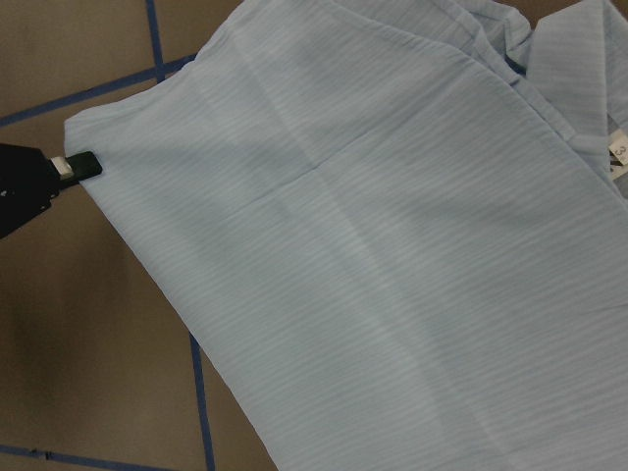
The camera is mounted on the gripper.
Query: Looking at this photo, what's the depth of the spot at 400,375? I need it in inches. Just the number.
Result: 13.3
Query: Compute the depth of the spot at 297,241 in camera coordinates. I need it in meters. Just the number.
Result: 0.361
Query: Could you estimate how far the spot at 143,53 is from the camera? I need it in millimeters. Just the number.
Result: 426
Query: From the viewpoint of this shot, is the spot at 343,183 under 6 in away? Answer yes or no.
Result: No
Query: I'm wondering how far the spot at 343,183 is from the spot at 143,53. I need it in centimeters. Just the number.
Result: 23.8
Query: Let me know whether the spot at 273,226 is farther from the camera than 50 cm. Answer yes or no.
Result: No
